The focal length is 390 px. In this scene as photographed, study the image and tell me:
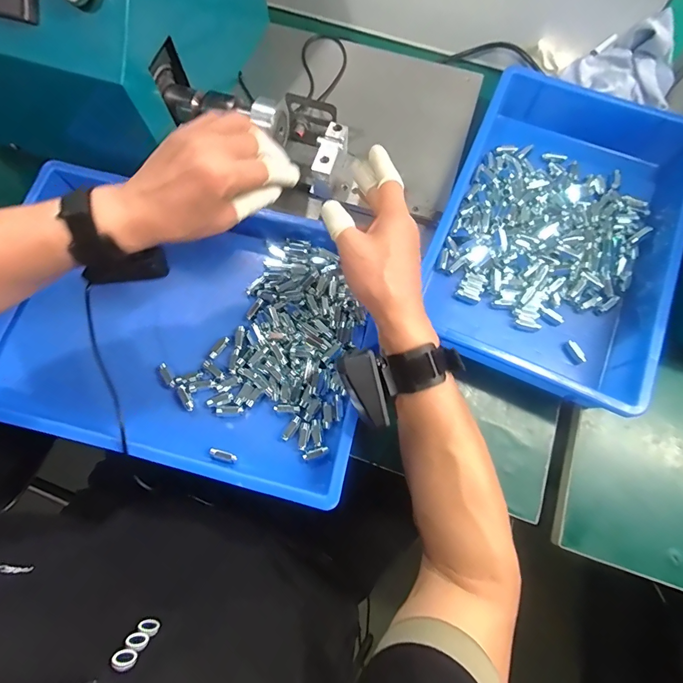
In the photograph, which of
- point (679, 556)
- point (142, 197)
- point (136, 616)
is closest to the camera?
point (136, 616)

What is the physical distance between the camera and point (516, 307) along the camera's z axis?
44.4cm

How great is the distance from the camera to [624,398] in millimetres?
375

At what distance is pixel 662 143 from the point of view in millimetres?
475

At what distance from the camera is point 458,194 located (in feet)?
1.39

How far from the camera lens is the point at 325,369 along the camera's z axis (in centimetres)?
42.0

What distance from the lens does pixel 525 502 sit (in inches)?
15.90

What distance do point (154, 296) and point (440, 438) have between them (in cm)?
35.2

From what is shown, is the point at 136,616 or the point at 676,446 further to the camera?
the point at 676,446

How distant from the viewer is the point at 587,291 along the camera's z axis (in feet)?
1.47

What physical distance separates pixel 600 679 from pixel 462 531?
0.61m

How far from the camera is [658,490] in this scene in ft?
1.32

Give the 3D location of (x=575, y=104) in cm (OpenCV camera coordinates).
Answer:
(29.3, -29.7, 49.0)

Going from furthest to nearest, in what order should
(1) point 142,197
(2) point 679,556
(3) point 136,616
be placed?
(2) point 679,556 → (1) point 142,197 → (3) point 136,616

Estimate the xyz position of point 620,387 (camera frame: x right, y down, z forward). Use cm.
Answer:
(27.8, 4.6, 39.0)

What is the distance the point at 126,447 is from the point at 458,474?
30.0 centimetres

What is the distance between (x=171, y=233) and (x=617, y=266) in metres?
0.48

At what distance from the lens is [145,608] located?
0.24 metres

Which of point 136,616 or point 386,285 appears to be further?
point 386,285

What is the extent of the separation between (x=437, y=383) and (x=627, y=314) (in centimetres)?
27.1

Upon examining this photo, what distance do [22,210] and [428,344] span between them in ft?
1.13

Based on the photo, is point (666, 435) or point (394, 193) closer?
point (394, 193)

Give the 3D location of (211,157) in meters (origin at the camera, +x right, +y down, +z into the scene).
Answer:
(-0.102, -0.144, 0.306)
